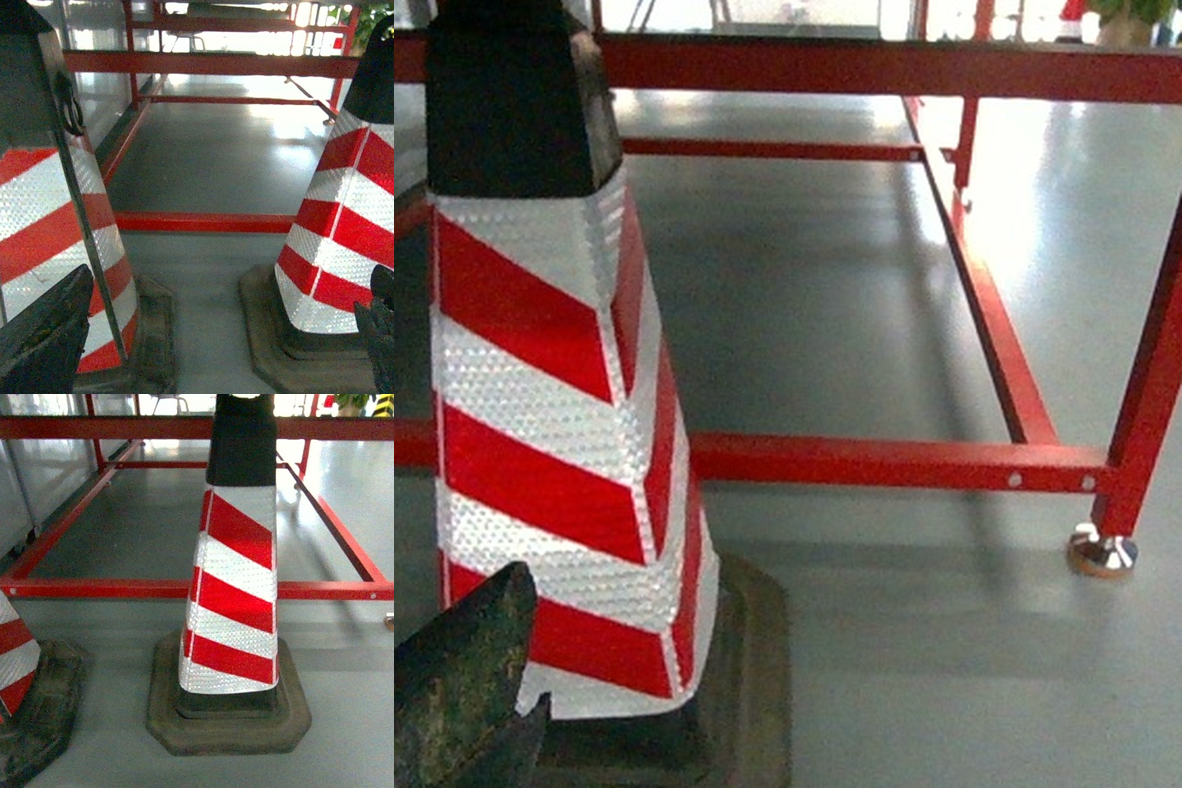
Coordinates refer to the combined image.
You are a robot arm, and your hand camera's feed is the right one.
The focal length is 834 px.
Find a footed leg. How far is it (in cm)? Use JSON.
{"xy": [1101, 553], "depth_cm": 92.4}
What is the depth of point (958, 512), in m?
1.03
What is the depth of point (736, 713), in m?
0.73
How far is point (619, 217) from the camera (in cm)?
52.8
